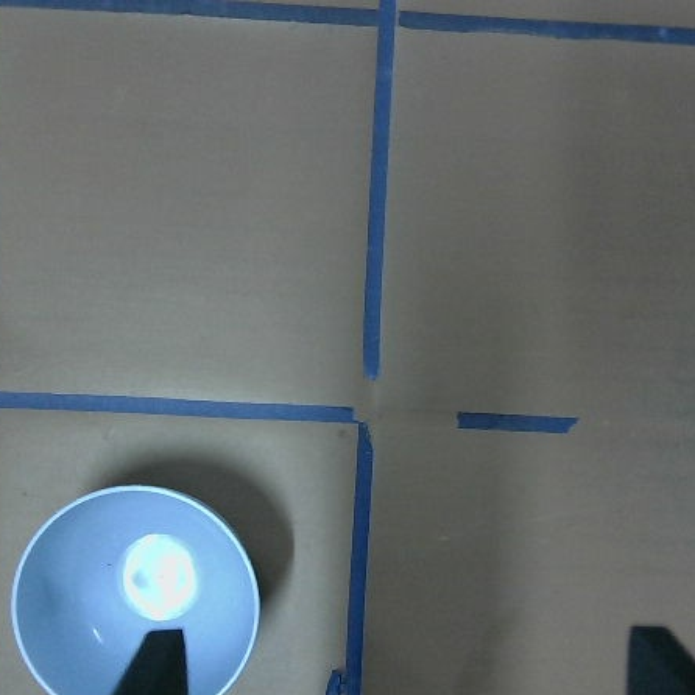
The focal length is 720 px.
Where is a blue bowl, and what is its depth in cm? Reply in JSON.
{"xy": [130, 561], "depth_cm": 44.8}
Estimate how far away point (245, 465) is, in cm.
44.8
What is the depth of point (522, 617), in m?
0.454
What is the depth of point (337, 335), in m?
0.443
